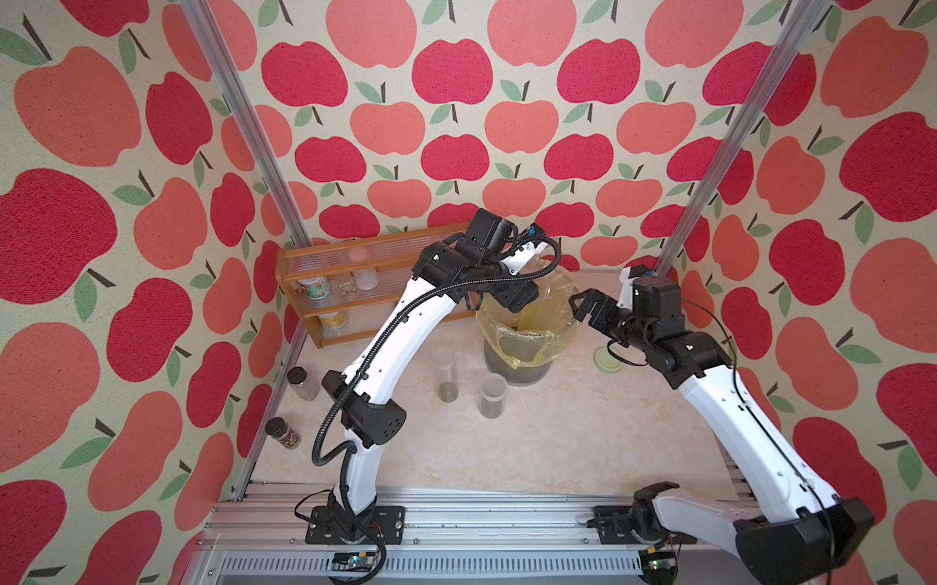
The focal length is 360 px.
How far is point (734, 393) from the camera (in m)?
0.47
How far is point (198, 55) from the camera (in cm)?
74.2
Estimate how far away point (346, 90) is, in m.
0.84
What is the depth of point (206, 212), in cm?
74.4
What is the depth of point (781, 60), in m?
0.76
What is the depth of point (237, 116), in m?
0.84
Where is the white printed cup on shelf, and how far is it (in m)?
(315, 288), 0.930 m
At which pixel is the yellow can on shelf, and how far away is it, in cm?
(333, 323), 104.4 cm
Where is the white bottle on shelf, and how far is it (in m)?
(365, 277), 0.967 m
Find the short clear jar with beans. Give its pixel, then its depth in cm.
(493, 396), 82.7 cm
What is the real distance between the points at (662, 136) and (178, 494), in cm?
134.5
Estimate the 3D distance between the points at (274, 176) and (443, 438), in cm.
82.7
